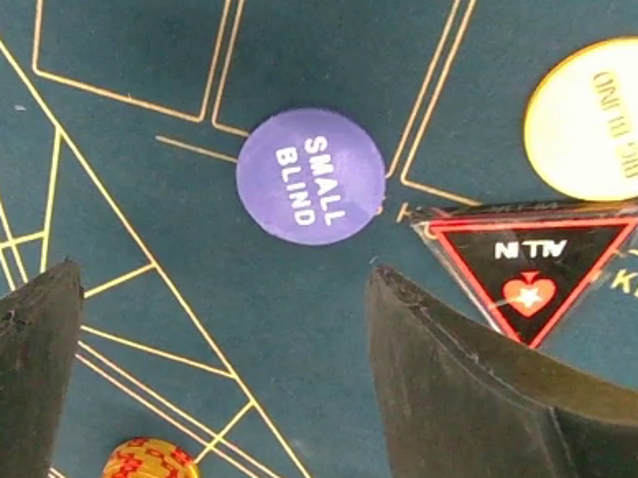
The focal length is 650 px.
Query: How far is the fingertip position from the yellow disc located at (622, 117)?
[1] 0.820m
[2] 0.233m
[3] 0.437m
[4] 0.124m
Result: [4] 0.124m
